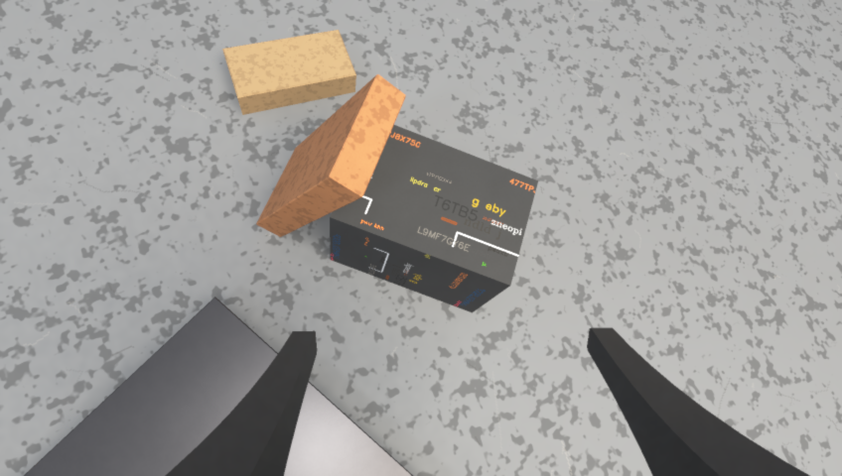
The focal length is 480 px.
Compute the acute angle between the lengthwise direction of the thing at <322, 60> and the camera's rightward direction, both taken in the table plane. 21 degrees.
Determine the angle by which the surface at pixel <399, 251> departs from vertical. 0 degrees.
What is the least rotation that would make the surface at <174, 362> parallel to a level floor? 0 degrees.
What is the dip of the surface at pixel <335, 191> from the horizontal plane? 90 degrees.
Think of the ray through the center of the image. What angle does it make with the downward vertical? 22 degrees.
